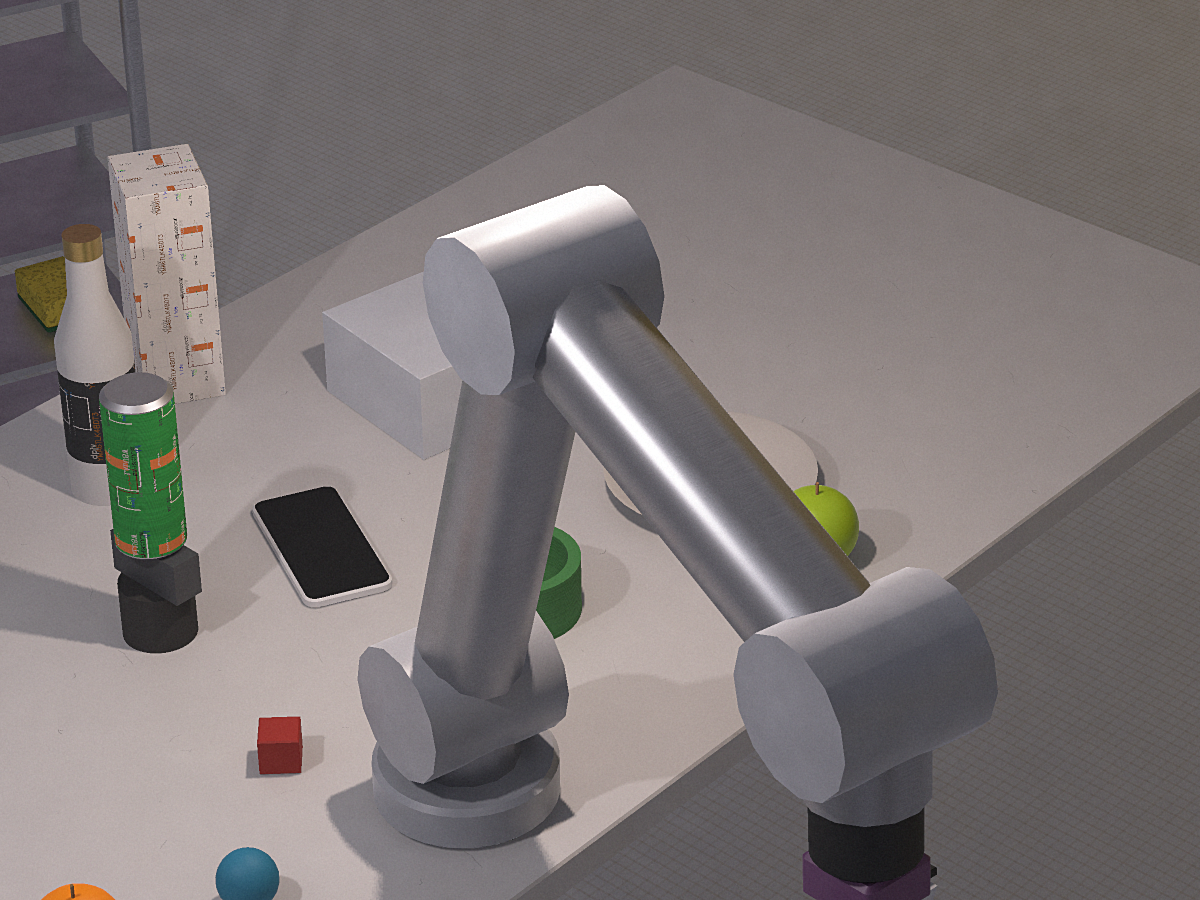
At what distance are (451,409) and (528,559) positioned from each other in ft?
1.831

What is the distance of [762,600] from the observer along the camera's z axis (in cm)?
184.8

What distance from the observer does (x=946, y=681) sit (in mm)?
1817

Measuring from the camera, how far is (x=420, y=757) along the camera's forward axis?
7.358ft

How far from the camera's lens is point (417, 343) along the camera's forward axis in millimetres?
2685

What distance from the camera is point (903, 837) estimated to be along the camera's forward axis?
1867 mm

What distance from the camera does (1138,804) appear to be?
11.099 ft

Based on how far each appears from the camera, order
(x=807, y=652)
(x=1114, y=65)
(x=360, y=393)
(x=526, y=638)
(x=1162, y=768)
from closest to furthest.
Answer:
(x=807, y=652)
(x=526, y=638)
(x=360, y=393)
(x=1162, y=768)
(x=1114, y=65)

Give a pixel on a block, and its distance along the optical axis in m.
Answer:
(279, 745), 2.334 m

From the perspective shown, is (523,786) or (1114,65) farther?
(1114,65)

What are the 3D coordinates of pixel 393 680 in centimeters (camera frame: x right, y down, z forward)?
(-13.9, 15.5, 223.8)

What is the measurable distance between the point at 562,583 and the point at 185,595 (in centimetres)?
27.8

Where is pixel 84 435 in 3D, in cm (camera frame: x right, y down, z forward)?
(-40.3, -1.1, 259.8)

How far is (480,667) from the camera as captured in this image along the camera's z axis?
7.233 feet

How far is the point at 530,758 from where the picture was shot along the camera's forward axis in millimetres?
2305

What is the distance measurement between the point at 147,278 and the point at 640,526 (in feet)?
1.485

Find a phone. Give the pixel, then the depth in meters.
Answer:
[322,547], 2.567 meters

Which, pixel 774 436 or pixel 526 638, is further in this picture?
pixel 774 436

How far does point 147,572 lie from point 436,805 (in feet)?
1.072
